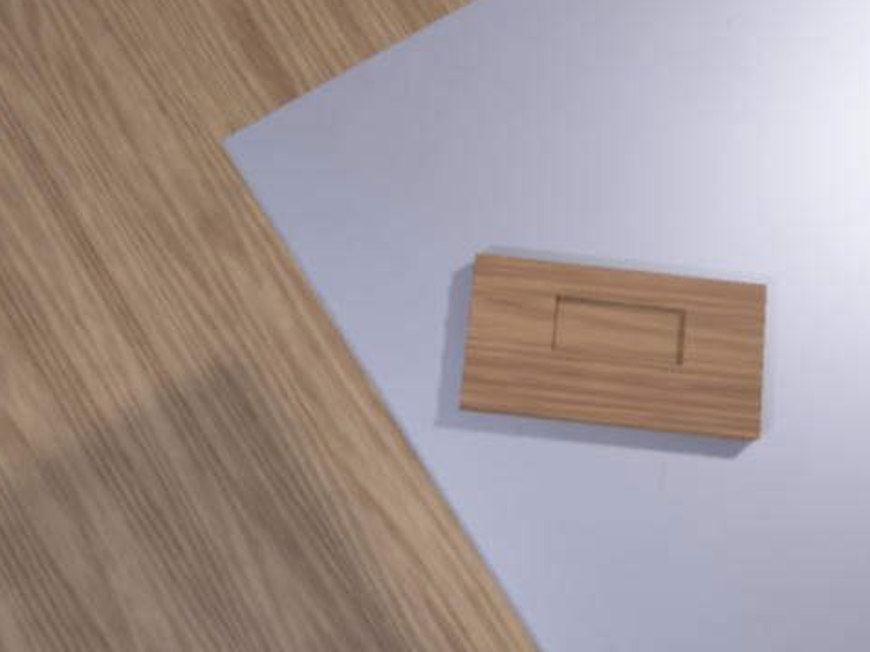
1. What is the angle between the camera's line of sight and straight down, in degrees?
15 degrees
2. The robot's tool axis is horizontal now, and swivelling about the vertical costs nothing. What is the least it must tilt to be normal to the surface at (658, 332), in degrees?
90 degrees
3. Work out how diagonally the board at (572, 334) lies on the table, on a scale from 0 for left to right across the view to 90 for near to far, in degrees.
6 degrees
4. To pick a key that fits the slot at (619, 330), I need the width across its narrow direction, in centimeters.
4 centimeters
